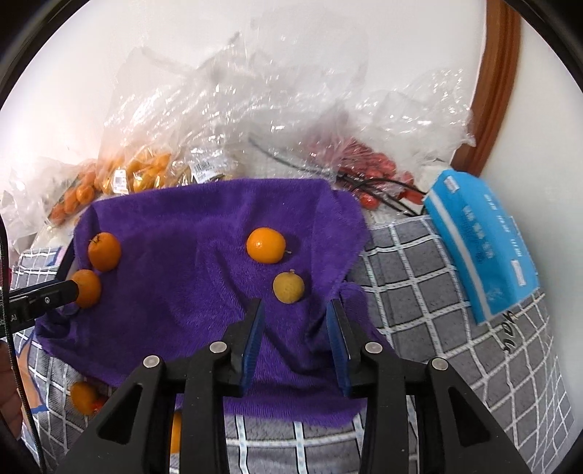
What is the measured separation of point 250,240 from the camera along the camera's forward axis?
18.9 centimetres

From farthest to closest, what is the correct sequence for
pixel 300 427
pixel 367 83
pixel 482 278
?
pixel 367 83
pixel 482 278
pixel 300 427

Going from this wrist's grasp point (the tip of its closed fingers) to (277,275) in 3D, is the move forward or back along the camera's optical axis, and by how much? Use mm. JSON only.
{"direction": "forward", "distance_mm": 47}

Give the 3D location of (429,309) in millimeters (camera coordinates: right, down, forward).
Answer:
(118, 54, 168)

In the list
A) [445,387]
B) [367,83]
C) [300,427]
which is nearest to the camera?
[445,387]

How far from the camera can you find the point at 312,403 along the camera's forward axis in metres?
0.108

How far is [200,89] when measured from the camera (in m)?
0.212

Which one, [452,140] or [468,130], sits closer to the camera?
[468,130]

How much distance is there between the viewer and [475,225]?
15.7 centimetres

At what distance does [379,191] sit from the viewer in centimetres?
24.6

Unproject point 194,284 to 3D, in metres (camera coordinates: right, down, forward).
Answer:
(-0.090, 0.033, 0.184)

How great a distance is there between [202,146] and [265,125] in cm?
8.6

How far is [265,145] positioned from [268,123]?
0.107 feet

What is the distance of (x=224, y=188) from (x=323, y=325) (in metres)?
0.167

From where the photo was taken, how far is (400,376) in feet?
0.192

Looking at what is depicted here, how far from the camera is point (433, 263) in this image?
0.629ft

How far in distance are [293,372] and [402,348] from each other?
0.295ft

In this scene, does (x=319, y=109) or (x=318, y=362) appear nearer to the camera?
(x=318, y=362)

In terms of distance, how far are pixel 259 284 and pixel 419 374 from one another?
0.478 feet

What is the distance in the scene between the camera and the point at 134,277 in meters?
0.185

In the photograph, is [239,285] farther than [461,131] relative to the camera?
No

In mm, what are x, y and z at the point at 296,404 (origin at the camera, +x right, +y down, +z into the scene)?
(0, 94, 113)

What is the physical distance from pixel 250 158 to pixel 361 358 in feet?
0.754

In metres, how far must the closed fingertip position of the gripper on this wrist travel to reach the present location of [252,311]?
0.037

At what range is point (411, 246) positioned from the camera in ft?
0.683

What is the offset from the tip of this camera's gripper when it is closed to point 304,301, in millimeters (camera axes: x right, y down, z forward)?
(6, 6, 48)

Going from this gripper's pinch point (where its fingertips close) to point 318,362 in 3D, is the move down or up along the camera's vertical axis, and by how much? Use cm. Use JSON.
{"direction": "down", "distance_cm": 4.4}
